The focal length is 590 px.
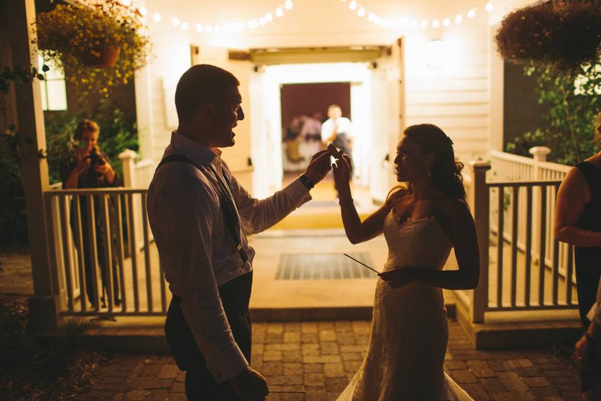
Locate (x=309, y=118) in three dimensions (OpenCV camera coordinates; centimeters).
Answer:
(26, -239, 1702)

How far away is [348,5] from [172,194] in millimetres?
6459

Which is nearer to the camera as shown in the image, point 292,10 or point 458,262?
point 458,262

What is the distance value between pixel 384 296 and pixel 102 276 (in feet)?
9.37

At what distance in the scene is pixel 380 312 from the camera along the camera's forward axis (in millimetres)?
2516

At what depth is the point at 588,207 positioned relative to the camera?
105 inches

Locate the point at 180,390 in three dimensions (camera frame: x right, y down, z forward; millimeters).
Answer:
(-740, 1173, 3623)

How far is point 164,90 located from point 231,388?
6.22 m

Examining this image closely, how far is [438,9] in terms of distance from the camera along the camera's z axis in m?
7.58

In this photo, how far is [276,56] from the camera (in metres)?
8.06

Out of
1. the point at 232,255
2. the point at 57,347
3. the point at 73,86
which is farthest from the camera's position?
the point at 73,86

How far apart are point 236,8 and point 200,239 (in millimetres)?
6472

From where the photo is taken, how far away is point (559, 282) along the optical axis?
17.0 feet

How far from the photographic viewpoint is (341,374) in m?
3.79

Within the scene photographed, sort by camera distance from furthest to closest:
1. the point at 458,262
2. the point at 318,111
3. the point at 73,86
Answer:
the point at 318,111 > the point at 73,86 > the point at 458,262

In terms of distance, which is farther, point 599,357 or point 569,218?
point 569,218

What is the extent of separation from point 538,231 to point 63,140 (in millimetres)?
5959

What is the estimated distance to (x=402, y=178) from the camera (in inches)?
98.7

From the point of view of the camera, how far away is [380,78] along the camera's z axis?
8.65 m

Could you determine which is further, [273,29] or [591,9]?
[273,29]

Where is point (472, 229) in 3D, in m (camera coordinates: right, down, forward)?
(0.69, 0.11, 2.37)

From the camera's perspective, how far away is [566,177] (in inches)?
108

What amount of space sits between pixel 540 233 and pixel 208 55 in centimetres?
459
